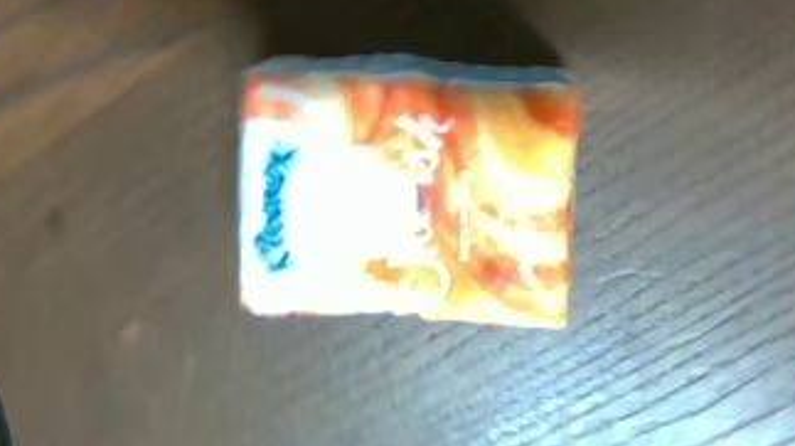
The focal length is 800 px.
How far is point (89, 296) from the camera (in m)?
0.209
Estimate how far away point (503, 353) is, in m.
0.197
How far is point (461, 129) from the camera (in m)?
0.161
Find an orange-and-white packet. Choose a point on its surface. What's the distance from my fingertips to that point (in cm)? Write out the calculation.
Where the fingertips would meet: pixel (389, 433), depth ≈ 9.5 cm
Orange-and-white packet: pixel (407, 151), depth ≈ 16.3 cm
Ahead = object depth - fingertip depth = 16.3 - 9.5 = 6.8 cm
Right of the fingertips ≈ 0.3 cm
Down from the fingertips ≈ -3.2 cm
Straight-line distance = √(ahead² + right² + down²) = √(6.8² + 0.3² + (-3.2)²) = 7.5 cm
